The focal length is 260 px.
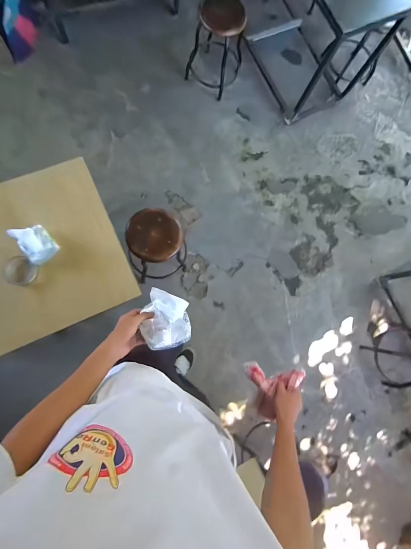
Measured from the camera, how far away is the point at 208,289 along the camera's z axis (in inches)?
60.27

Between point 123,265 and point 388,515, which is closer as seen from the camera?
point 123,265

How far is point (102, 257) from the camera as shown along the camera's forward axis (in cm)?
101.1

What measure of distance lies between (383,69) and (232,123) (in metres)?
1.14

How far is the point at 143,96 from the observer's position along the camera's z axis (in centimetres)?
163.7

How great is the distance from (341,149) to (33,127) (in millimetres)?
1880

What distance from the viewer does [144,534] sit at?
0.708 feet

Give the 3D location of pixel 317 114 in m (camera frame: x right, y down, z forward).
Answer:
(0.740, -1.062, 1.756)

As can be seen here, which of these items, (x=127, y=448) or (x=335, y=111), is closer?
(x=127, y=448)

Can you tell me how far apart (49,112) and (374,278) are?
7.079 feet

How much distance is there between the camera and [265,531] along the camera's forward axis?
0.952ft

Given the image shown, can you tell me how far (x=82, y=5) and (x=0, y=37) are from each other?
0.49 meters

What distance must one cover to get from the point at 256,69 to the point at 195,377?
1.94 m

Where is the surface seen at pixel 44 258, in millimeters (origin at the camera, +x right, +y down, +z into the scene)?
(-564, -57, 927)

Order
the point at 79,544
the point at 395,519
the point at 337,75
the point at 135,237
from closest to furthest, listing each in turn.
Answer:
the point at 79,544
the point at 135,237
the point at 395,519
the point at 337,75

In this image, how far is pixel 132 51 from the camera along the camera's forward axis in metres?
1.69

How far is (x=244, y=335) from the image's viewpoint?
151.8cm

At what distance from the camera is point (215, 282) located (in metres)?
1.54

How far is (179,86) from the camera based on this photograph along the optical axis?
1672mm

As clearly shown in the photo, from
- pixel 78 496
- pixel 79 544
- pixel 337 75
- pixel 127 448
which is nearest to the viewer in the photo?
pixel 79 544

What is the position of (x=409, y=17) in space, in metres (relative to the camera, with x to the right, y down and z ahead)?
(1.415, -1.780, 1.838)

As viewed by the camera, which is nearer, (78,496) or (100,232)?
(78,496)

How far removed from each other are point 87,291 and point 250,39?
6.510ft
